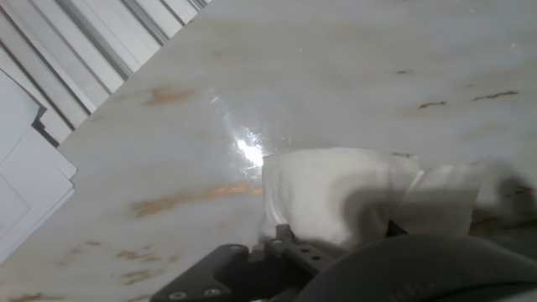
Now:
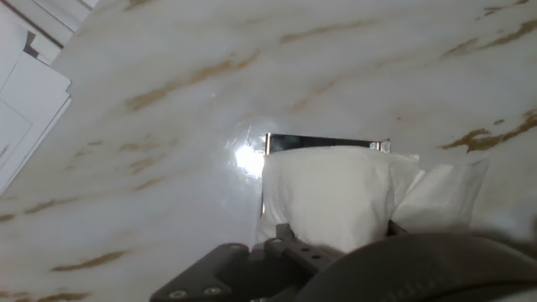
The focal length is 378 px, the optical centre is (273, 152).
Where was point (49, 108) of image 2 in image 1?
[49, 194]
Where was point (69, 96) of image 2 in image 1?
[72, 187]
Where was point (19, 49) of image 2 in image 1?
[27, 123]
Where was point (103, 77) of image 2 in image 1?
[112, 173]
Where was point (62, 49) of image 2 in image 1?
[72, 131]
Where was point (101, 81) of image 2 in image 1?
[109, 177]
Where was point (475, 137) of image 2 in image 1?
out of view
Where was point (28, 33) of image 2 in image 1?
[40, 106]
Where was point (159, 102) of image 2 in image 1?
[166, 213]
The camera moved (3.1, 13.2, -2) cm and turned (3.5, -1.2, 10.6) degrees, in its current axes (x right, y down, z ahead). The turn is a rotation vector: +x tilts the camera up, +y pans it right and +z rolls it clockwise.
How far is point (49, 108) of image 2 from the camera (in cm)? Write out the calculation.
Match in image 1: (49, 194)
Lens distortion: small
Corrected for the turn = (49, 194) rotated by (-3.5, 1.2, -10.6) degrees = (71, 257)
Parallax in y = 257 - 108 = 149 px
Pixels from centre = 257 - 152 = 105 px
Depth = (focal length * move down - pixels from centre * move ahead) / parallax = (378 * 13.2 - 105 * (-2)) / 149 = (4989.6 - (-210)) / 149 = 5199.6 / 149 = 34.9 cm
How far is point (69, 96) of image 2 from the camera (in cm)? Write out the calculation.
Match in image 1: (72, 187)
Lens distortion: small
Corrected for the turn = (72, 187) rotated by (-3.5, 1.2, -10.6) degrees = (92, 246)
Parallax in y = 246 - 96 = 150 px
Pixels from centre = 246 - 152 = 94 px
Depth = (focal length * move down - pixels from centre * move ahead) / parallax = (378 * 13.2 - 94 * (-2)) / 150 = (4989.6 - (-188)) / 150 = 5177.6 / 150 = 34.5 cm
